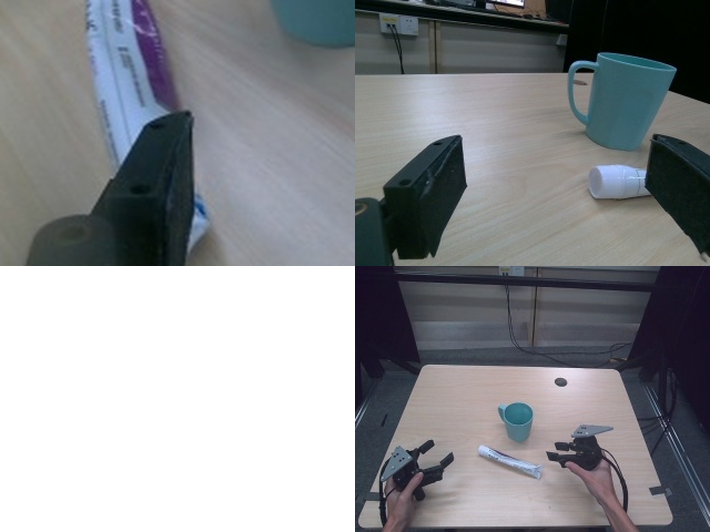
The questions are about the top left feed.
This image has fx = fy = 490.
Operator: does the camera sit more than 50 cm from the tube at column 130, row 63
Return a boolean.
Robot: False
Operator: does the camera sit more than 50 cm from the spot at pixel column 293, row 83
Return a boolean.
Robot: False
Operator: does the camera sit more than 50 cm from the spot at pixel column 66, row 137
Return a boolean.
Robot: False
